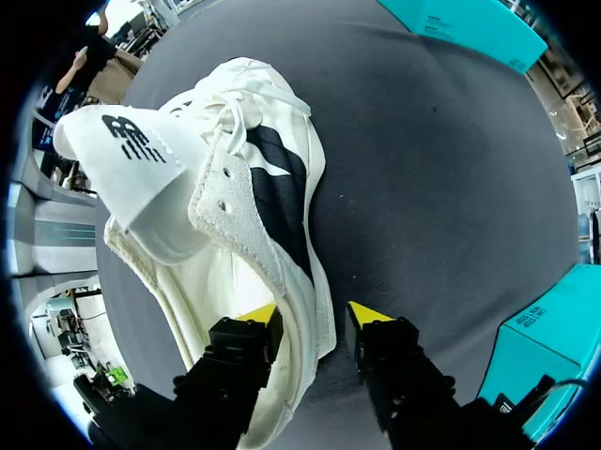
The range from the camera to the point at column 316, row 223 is 15.6 centimetres.
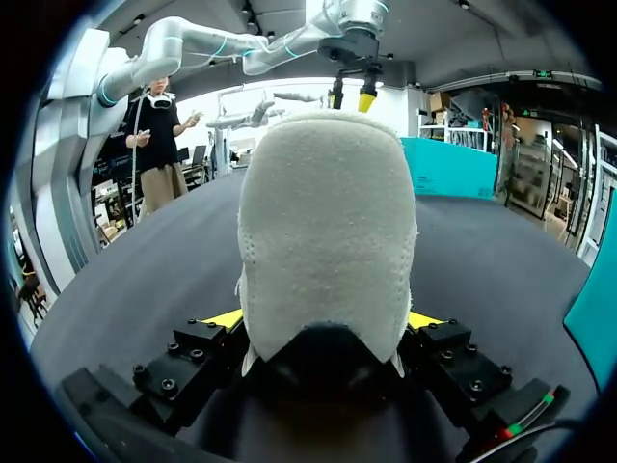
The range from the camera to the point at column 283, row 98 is 135.4 centimetres.
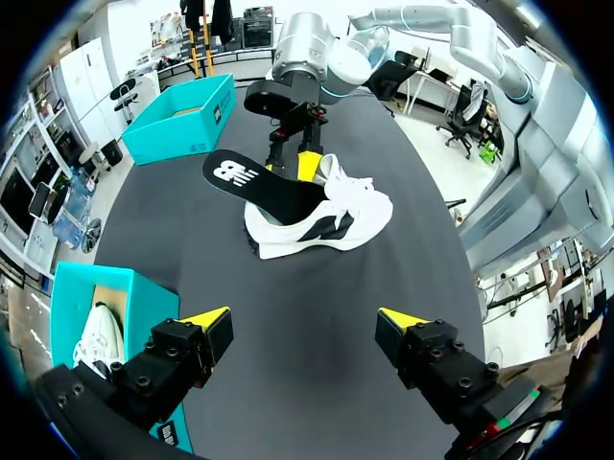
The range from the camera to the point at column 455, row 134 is 209.6 centimetres.
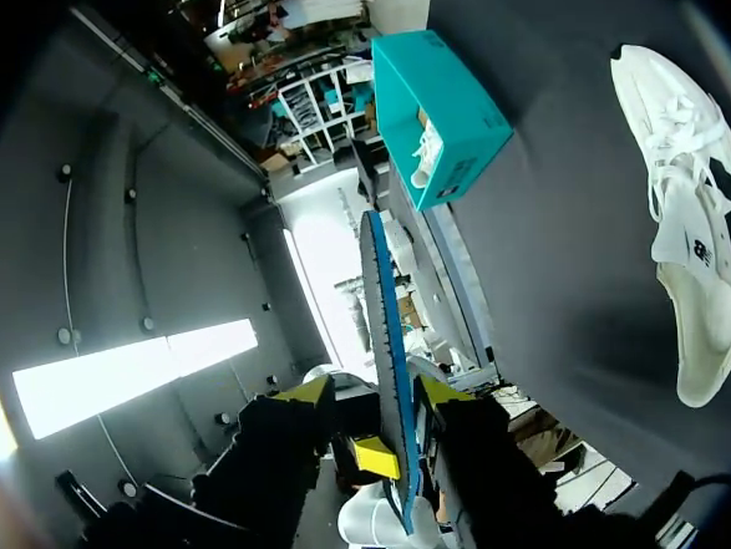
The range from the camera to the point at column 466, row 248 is 82.1 centimetres.
